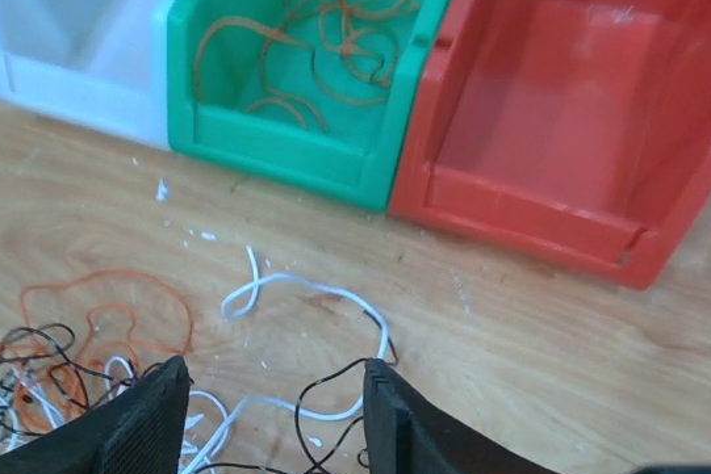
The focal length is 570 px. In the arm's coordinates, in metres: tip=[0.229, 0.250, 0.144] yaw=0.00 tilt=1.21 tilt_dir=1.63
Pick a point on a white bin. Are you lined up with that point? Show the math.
White bin: pixel (70, 40)
Going straight down, the gripper lands at: (327, 431)
Error right in the image ~ -0.157 m
Error up in the image ~ 0.242 m
Image right, in the arm's axes = (cos(yaw), sin(yaw)) = (cos(0.00), sin(0.00)) = (1.000, 0.000)
Image up, in the arm's axes = (-sin(yaw), cos(yaw)) = (0.000, 1.000)
Move = error right * image right + error up * image up = -0.157 * (1.000, 0.000) + 0.242 * (0.000, 1.000) = (-0.157, 0.242) m
Goal = tip + move = (0.229, 0.250) + (-0.157, 0.242) = (0.072, 0.492) m
Length of the move = sqrt((-0.157)**2 + 0.242**2) = 0.288 m
Lined up (within 0.02 m)? 0.288 >= 0.02, so no
